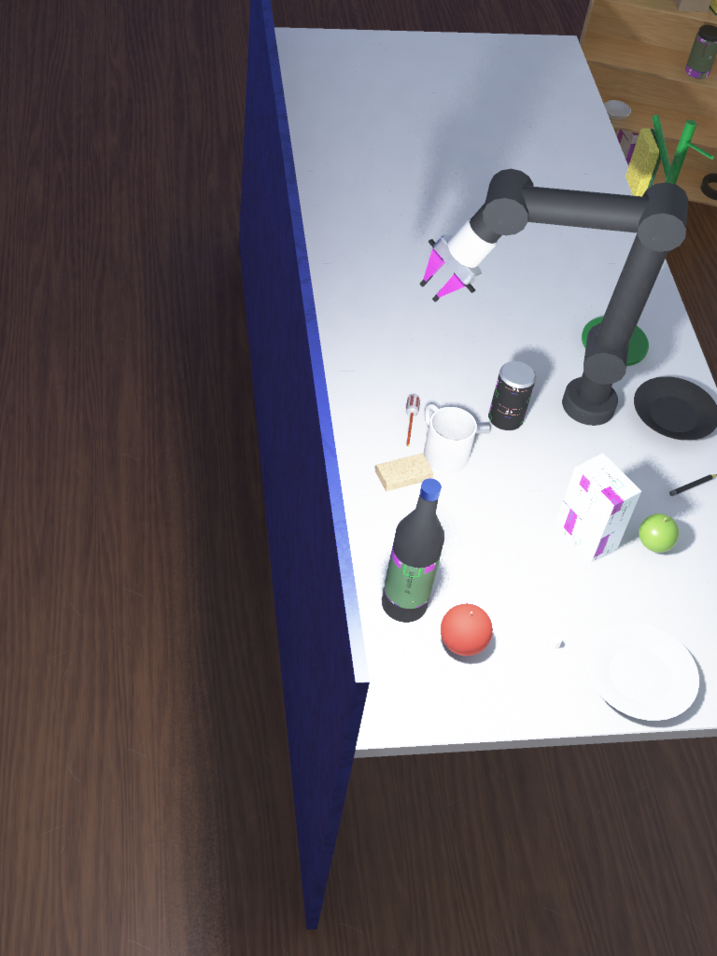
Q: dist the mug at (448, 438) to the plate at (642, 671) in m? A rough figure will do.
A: About 0.6 m
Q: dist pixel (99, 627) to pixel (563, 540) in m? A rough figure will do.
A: About 1.1 m
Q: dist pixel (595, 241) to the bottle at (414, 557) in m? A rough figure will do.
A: About 1.1 m
